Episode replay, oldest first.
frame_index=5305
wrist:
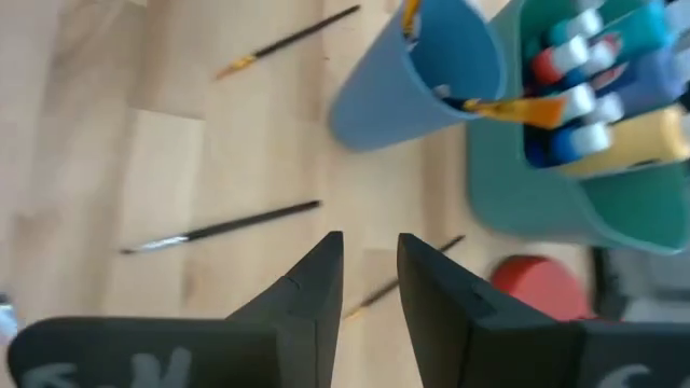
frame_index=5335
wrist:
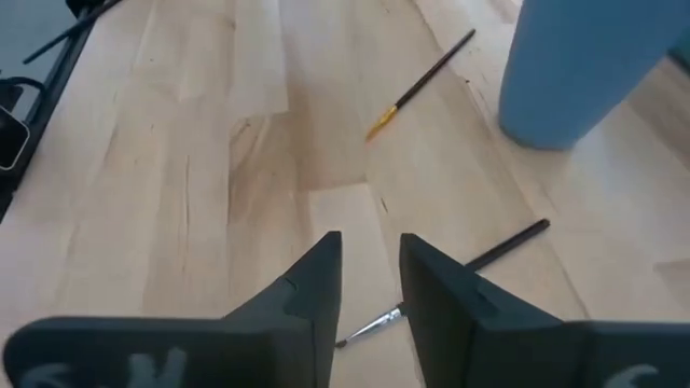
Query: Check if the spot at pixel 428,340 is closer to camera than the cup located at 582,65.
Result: yes
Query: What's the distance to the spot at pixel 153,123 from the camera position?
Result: around 10.7 inches
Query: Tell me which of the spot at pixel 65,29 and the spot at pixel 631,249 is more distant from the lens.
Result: the spot at pixel 65,29
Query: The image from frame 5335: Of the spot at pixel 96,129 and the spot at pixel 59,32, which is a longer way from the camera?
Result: the spot at pixel 59,32
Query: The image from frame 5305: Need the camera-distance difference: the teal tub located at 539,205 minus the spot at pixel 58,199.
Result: around 3.2 inches
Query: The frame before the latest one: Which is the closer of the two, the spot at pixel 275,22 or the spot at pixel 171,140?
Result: the spot at pixel 171,140
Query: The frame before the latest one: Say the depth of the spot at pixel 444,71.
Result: around 10.3 inches
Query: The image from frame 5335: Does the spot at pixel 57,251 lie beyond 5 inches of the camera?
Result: yes
